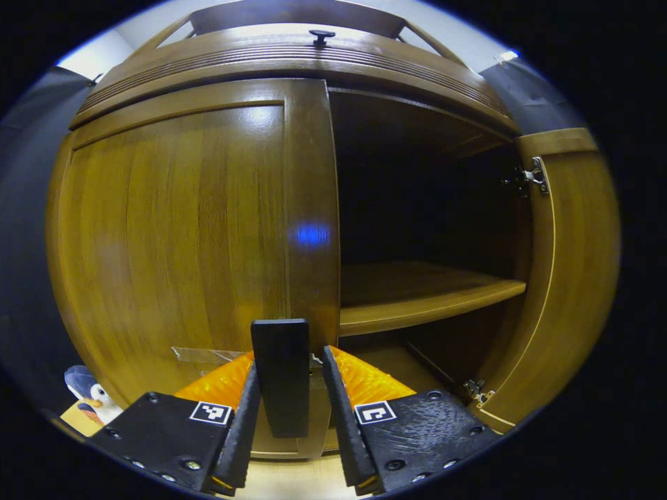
- The spot at x=463, y=174 is how far from the spot at x=284, y=260?
A) 33.6 cm B) 19.0 cm C) 105.5 cm D) 59.5 cm
- A
- Determine the distance from the spot at x=309, y=177 to the spot at x=347, y=404.
A) 6.3 cm B) 13.0 cm
- B
- From where this photo was taken, how far away is the spot at x=309, y=177?
A) 6.5 cm B) 12.2 cm
- B
- Estimate depth: the spot at x=463, y=174.
A) 30.3 cm B) 60.3 cm C) 15.2 cm
- A
- Tell me the distance between the camera and the spot at x=284, y=260.
A) 12.5 cm B) 18.5 cm
- A
- Estimate the real-world distance between the spot at x=275, y=267 and the spot at x=150, y=358.
A) 9.4 cm B) 13.9 cm C) 6.4 cm D) 20.5 cm
- B
- Which is farther from the spot the photo was taken from, the spot at x=350, y=331 or the spot at x=347, y=404?
A) the spot at x=350, y=331 B) the spot at x=347, y=404
- A
